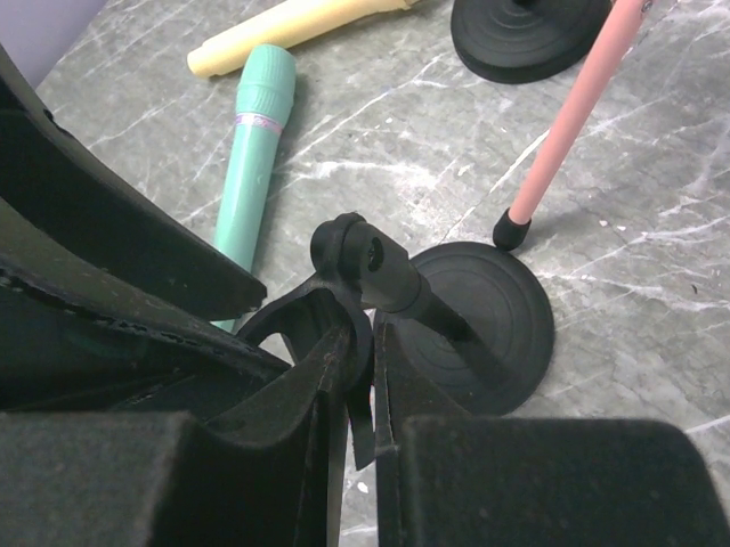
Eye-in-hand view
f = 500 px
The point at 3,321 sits 3.6 inches from the camera.
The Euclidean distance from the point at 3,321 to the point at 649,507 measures 4.1 inches.
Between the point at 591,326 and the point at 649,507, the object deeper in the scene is the point at 591,326.
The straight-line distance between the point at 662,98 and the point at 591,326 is 5.9 inches.
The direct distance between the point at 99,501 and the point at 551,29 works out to 14.7 inches.
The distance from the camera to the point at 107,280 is 3.9 inches.
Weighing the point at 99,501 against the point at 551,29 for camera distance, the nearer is the point at 99,501.
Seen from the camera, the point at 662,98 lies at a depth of 11.8 inches.
